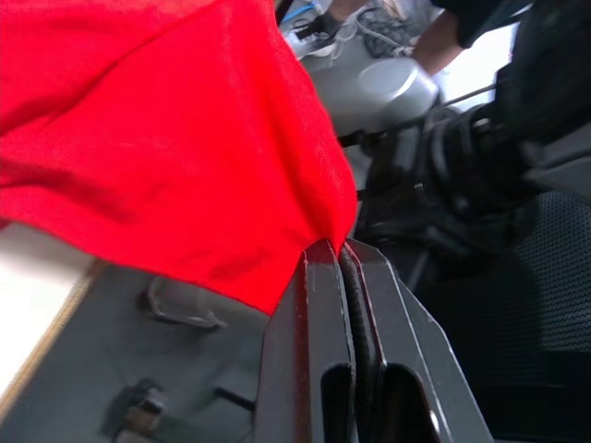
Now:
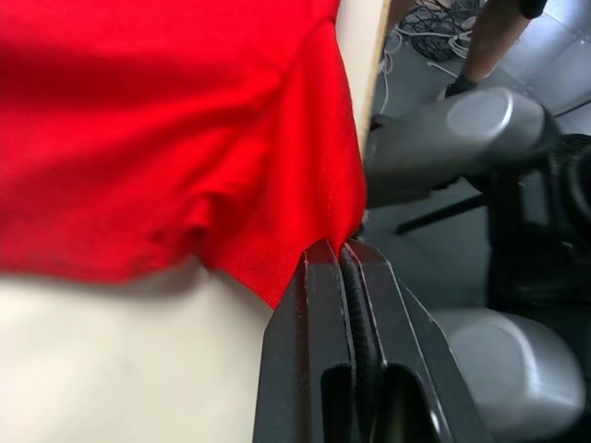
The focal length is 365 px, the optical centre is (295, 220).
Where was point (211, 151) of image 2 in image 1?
out of view
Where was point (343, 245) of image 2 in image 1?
on the gripper
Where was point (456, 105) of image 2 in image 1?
[370, 67]
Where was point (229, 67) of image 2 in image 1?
out of view
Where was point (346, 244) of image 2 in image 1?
on the gripper
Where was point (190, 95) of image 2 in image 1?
out of view
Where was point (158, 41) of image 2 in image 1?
out of view
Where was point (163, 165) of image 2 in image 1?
out of view
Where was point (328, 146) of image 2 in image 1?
moved
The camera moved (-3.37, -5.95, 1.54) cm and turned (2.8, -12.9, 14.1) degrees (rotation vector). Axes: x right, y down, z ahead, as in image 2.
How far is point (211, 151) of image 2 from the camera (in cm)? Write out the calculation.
In image 1: out of view, so can't triangulate
Estimated depth ≈ 14.1 cm
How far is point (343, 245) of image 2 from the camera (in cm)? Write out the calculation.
In image 1: it moves with the camera, so can't triangulate
Estimated depth ≈ 8.6 cm
